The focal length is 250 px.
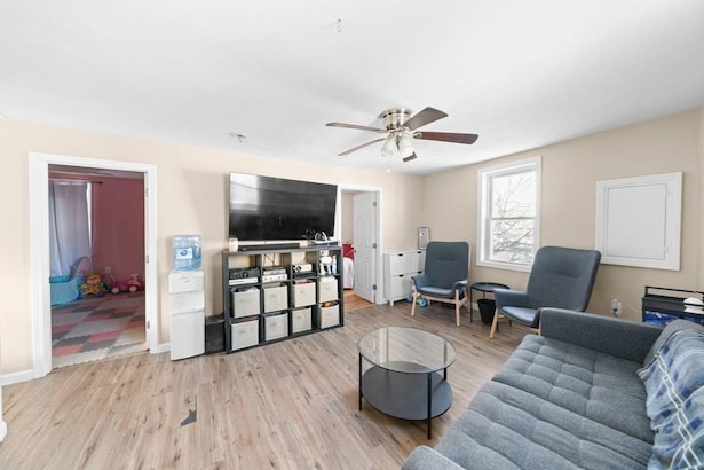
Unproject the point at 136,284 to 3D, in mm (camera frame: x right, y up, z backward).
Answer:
(-4107, -946, -4964)

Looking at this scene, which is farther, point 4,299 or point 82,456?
point 4,299

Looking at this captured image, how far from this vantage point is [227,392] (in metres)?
2.14

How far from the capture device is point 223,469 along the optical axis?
1469 millimetres

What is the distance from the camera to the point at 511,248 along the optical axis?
3.68 meters

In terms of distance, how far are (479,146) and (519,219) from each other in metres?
1.30

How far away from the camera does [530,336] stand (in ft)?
6.79

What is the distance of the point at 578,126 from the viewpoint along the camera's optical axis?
8.13 feet

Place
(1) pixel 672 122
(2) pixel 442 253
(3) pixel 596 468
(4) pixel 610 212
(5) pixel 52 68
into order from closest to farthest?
(3) pixel 596 468, (5) pixel 52 68, (1) pixel 672 122, (4) pixel 610 212, (2) pixel 442 253

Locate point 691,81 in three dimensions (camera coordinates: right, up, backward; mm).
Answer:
(2360, 1061, -1712)

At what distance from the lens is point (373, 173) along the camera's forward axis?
4298 mm

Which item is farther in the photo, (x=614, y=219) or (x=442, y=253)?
(x=442, y=253)

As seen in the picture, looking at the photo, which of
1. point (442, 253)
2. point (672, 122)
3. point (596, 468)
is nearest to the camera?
point (596, 468)

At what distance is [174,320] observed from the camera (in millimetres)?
2625

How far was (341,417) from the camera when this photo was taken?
184cm

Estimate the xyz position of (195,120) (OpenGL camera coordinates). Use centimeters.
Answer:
(-139, 102, -229)

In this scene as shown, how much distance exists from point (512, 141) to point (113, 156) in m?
4.25

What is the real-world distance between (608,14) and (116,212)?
6.97 m

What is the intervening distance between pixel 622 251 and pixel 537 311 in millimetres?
1024

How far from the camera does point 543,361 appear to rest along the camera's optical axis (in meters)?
1.69

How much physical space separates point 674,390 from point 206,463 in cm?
238

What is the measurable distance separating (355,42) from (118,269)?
6087 mm
